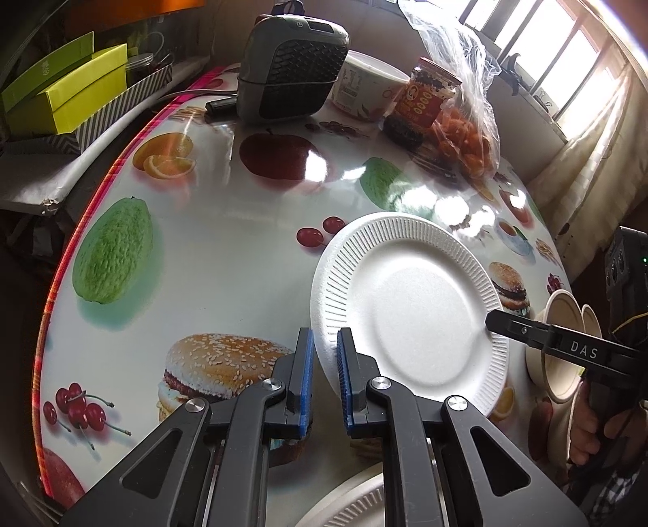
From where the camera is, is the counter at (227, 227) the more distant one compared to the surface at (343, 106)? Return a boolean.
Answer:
false
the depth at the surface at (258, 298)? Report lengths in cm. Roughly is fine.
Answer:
16
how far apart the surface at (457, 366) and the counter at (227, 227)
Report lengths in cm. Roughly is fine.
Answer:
20
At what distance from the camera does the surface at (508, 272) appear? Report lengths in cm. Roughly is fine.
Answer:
26
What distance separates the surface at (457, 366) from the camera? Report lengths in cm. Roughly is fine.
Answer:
15
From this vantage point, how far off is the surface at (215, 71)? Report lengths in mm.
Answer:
308
